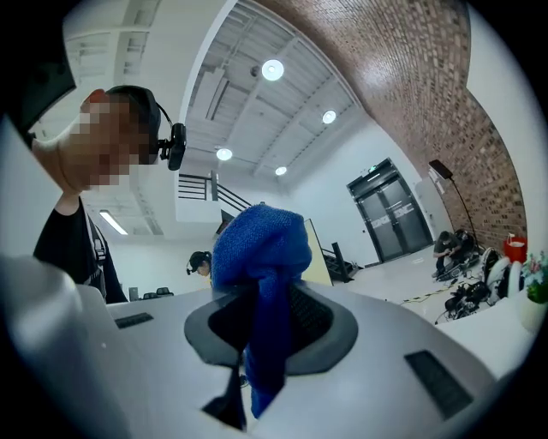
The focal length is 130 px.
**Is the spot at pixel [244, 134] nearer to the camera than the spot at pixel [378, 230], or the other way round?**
the spot at pixel [378, 230]

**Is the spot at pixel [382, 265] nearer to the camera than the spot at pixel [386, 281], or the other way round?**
the spot at pixel [386, 281]

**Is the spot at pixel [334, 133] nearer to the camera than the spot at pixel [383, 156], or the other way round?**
the spot at pixel [383, 156]

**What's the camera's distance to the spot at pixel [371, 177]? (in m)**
roughly 3.96 metres

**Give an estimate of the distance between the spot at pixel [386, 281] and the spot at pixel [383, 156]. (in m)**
roughly 4.01 metres

